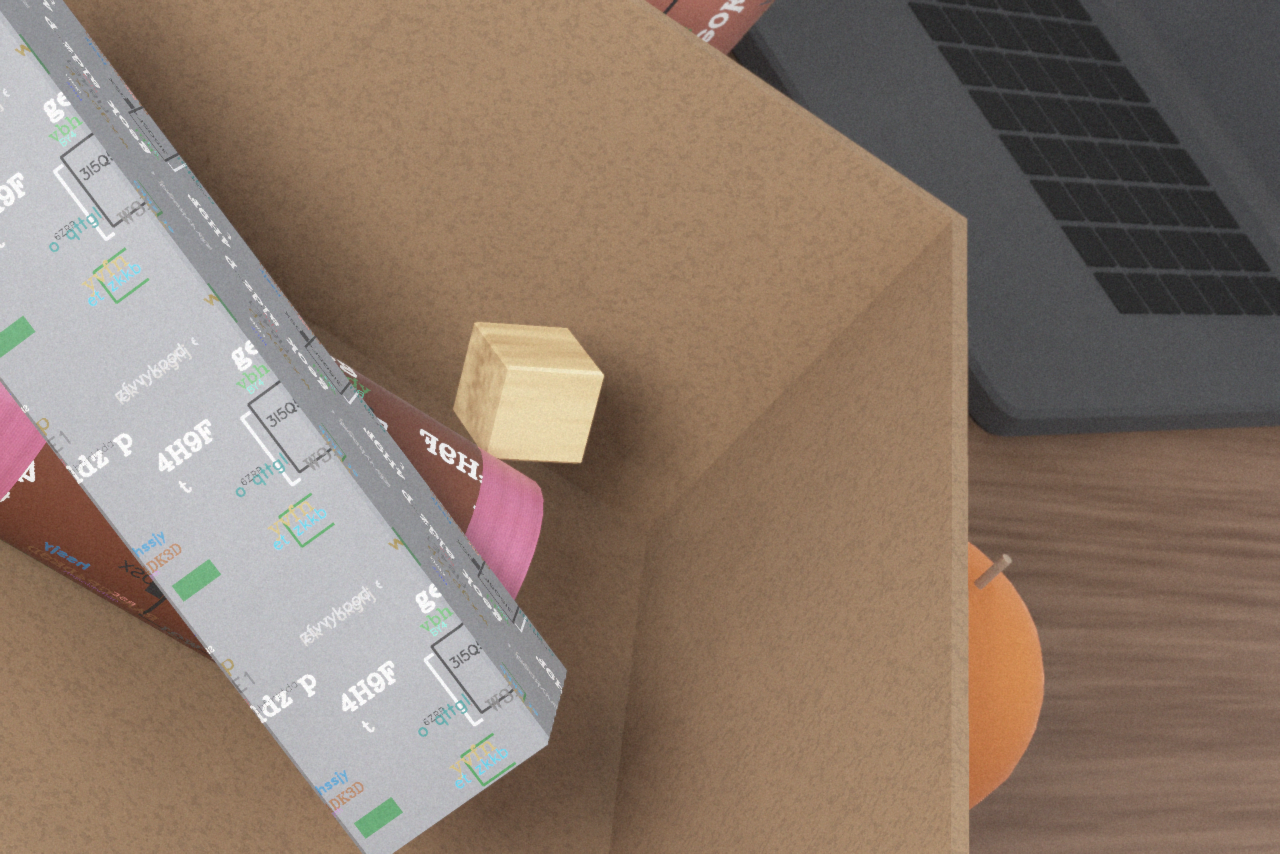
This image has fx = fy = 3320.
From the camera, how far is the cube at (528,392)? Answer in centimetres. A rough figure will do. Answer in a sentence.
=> That's 69 cm.
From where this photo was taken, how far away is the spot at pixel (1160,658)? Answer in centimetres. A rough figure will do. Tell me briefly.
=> Roughly 93 cm.
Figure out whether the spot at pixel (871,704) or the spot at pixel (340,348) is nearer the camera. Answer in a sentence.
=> It's the spot at pixel (871,704).
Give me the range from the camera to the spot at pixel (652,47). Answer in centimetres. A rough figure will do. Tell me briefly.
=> Maybe 73 cm.
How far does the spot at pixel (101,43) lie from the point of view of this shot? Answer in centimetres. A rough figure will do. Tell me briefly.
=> Approximately 74 cm.
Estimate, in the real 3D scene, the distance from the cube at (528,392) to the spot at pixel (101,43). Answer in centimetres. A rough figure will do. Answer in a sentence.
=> It comes to 13 cm.
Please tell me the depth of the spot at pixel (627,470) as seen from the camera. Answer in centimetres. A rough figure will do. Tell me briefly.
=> Somewhere near 80 cm.
